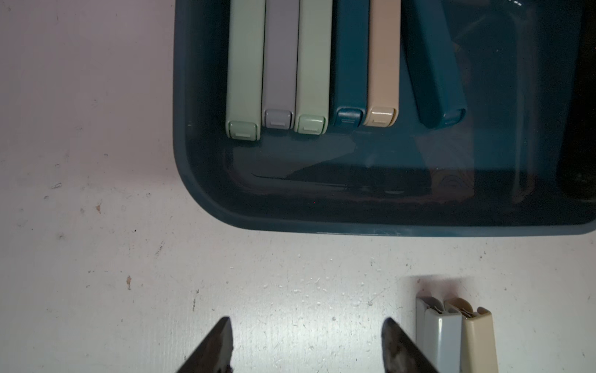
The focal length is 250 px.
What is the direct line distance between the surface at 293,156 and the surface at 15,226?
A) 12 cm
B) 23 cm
B
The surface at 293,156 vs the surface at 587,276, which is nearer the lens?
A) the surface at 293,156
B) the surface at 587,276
A
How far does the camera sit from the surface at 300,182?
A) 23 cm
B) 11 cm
A
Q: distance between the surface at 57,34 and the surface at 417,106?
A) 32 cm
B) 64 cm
A
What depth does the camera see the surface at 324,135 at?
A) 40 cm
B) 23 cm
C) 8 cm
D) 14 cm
B
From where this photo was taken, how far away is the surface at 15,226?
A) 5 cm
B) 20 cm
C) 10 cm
B
